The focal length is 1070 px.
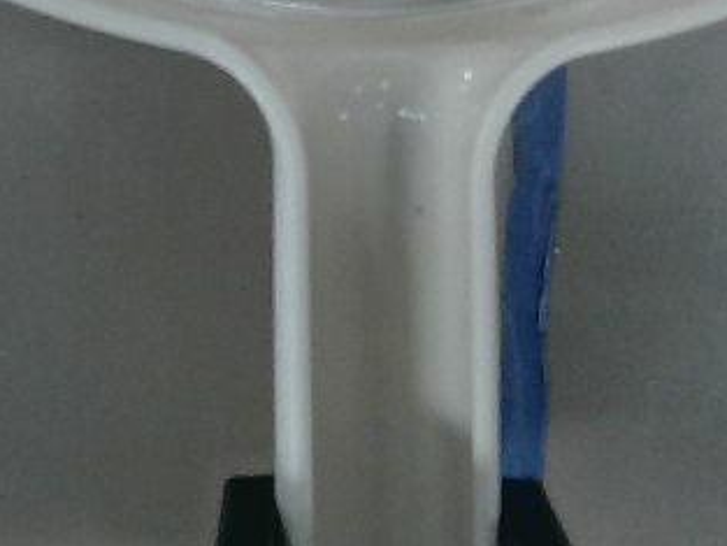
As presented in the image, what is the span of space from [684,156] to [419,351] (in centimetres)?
9.7

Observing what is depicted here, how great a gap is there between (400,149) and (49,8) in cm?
5.4

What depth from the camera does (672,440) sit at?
0.732 feet

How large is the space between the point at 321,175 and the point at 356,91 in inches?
0.51

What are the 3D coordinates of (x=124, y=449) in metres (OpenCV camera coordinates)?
(-0.048, 0.035, 0.213)

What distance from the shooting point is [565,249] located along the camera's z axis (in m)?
0.219

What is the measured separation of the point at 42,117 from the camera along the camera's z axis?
0.207 metres

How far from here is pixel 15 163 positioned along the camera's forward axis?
0.207 metres

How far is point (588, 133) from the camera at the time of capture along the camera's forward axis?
8.57 inches

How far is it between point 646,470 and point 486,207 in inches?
3.94

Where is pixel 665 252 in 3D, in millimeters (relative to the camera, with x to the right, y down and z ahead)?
(61, -4, 221)

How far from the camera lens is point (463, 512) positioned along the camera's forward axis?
14.2cm

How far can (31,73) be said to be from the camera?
0.677ft

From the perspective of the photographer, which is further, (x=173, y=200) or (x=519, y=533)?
(x=173, y=200)

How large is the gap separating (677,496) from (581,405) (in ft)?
0.091

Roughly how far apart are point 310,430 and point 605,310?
9.6cm

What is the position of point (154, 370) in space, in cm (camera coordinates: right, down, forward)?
(-4.2, 1.9, 21.2)

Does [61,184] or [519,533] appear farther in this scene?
[61,184]

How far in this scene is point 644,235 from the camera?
0.722 feet

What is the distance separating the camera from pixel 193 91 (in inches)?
8.25

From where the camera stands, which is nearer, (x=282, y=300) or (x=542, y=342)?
(x=282, y=300)
